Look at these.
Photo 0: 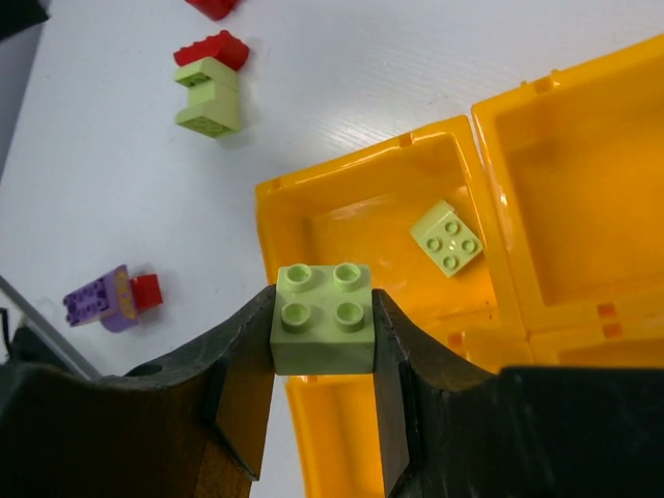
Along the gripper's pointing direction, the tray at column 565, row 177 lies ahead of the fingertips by 117 mm.
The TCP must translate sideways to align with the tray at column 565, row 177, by 147 mm right.
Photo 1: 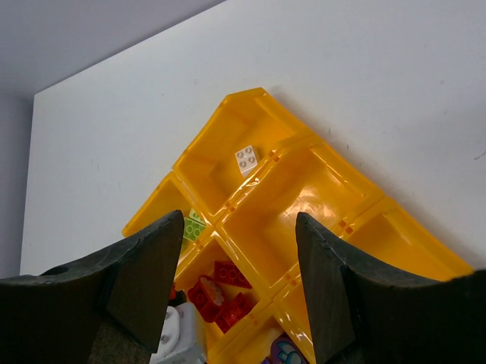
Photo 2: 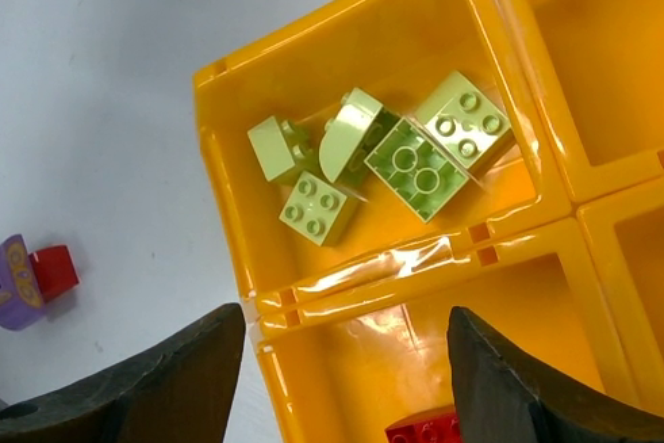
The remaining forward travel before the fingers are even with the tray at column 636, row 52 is 155 mm.
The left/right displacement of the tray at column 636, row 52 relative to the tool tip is 135 mm right.
